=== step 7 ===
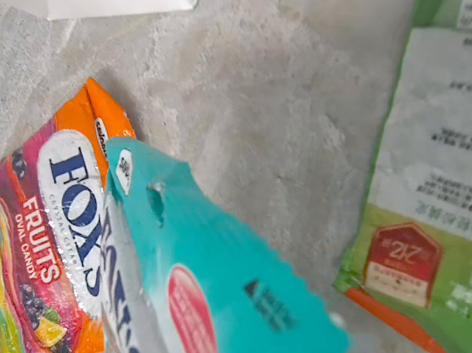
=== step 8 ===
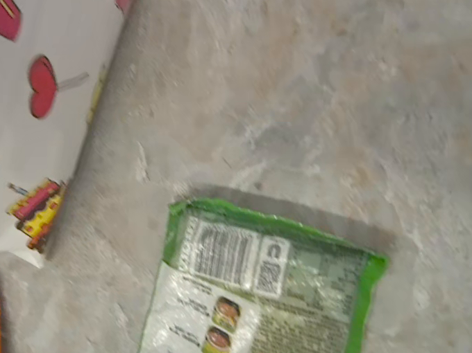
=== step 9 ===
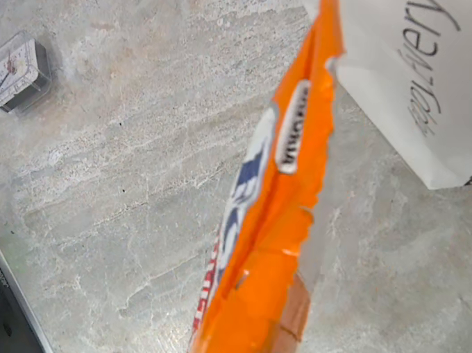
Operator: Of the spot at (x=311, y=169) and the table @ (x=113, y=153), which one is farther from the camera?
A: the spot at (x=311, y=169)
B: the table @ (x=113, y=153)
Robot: B
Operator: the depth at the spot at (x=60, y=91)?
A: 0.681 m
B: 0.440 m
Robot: B
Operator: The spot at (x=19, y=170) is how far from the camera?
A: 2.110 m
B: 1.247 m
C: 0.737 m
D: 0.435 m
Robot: D
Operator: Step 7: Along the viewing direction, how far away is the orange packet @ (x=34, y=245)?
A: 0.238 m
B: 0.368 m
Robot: A
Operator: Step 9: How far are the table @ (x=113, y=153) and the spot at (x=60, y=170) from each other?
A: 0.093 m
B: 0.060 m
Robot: B
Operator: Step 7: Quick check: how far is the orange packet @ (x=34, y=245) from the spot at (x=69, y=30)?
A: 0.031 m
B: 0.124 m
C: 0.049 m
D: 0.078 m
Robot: B
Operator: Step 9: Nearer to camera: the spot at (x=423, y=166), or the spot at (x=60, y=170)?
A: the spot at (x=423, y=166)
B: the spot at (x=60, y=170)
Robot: A
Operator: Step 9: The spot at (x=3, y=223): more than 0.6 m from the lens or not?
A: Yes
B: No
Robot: B
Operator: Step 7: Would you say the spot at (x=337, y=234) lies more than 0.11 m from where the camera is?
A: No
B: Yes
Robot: B
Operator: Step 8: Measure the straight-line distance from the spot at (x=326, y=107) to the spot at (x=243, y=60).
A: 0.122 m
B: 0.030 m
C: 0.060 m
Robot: C
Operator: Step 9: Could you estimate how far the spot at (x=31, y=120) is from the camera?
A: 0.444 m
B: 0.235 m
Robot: A
